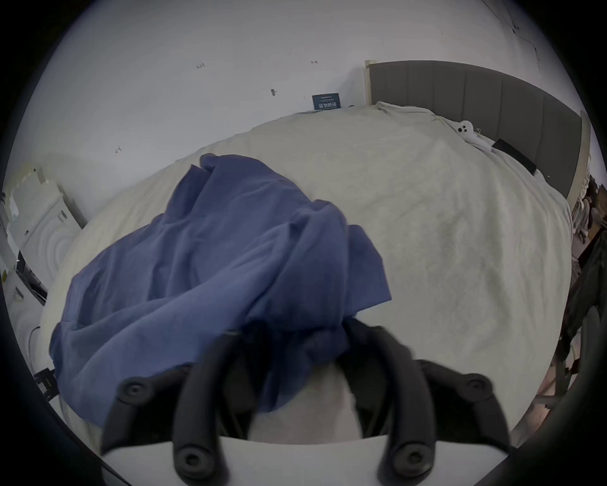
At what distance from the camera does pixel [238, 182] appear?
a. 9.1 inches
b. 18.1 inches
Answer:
a
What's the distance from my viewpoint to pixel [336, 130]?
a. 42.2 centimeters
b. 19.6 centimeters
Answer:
a
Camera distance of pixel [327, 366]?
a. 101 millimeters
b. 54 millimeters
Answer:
a
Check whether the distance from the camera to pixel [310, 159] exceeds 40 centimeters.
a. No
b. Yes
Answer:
a
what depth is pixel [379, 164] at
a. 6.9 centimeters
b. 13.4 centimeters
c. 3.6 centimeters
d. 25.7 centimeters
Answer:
d
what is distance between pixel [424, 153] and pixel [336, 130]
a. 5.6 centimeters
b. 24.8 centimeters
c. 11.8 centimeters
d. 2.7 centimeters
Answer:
b
